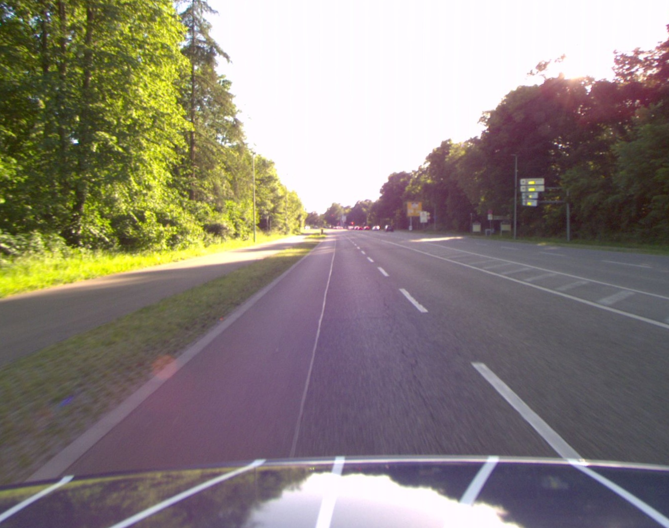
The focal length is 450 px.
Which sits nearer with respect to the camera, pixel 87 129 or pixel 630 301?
pixel 630 301

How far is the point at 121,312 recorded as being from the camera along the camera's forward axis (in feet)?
30.9

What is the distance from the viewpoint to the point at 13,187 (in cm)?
1606

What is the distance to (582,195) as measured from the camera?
3246 cm

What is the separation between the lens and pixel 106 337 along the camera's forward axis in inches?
283

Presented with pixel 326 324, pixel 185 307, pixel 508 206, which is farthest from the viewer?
pixel 508 206

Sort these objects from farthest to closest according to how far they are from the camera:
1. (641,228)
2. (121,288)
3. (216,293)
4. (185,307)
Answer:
(641,228)
(121,288)
(216,293)
(185,307)

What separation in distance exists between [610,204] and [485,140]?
66.4 ft

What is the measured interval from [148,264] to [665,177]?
25739mm

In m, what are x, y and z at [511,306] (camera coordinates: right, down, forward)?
(3.53, 0.82, 9.06)

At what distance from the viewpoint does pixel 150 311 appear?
9.15m

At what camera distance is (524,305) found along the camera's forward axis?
9163 millimetres

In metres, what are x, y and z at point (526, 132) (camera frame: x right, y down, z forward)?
(18.85, -12.94, 43.21)

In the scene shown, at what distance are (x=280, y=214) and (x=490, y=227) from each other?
32.3 metres

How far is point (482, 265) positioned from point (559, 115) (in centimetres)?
3756

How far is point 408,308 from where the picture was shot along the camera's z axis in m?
9.10

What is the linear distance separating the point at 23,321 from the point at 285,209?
213ft

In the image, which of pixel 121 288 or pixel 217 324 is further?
pixel 121 288

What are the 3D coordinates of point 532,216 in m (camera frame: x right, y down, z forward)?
(22.49, -5.47, 50.93)

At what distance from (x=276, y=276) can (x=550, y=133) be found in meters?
35.9

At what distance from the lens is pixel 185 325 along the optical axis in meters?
8.00

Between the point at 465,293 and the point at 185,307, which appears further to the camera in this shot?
the point at 465,293

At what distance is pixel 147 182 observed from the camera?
16.4 meters
